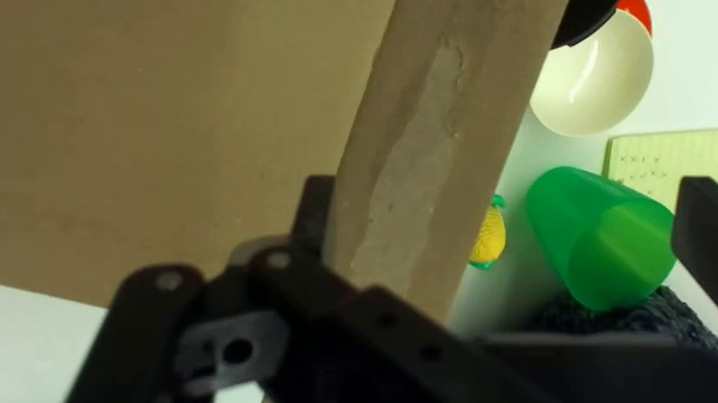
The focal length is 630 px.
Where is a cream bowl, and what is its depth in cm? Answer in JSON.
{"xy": [593, 76], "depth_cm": 40.4}
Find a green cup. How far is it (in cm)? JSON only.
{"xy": [597, 237], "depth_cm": 39.9}
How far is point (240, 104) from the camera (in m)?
0.236
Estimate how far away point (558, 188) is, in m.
0.418
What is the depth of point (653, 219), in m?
0.381
